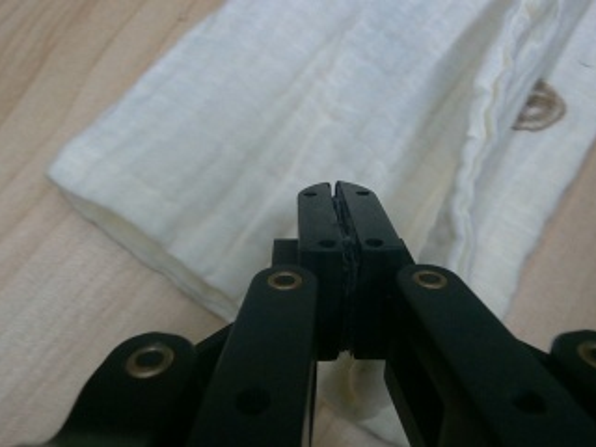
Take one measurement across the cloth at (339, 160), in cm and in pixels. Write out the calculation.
Actual size ~ 18.1 cm
Endpoints: (58, 160), (582, 160)
Apparent size = 582 - 58 = 524 px
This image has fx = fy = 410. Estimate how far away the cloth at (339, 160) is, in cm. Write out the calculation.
Depth = focal length * actual size / apparent size = 410 * 18.1 / 524 = 14.2 cm
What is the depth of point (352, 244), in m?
0.089
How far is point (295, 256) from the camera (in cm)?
9.2
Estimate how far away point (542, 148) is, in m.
0.148
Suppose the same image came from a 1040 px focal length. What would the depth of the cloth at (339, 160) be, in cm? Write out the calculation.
Depth = focal length * actual size / apparent size = 1040 * 18.1 / 524 = 35.9 cm
